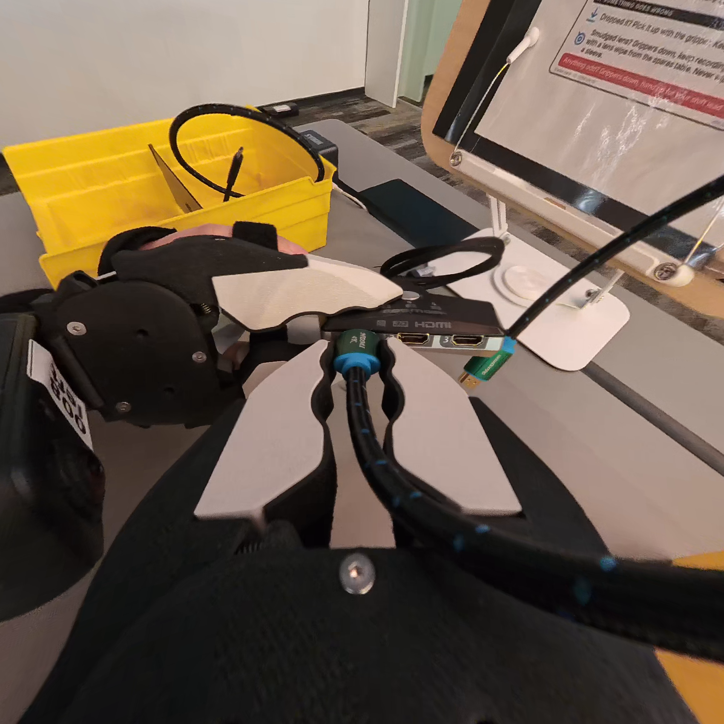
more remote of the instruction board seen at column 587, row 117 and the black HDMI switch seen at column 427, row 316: The instruction board.
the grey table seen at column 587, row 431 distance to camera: 291 mm.
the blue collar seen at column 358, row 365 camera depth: 120 mm.
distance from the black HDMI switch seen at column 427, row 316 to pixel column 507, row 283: 286 mm.
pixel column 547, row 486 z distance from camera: 68 mm.
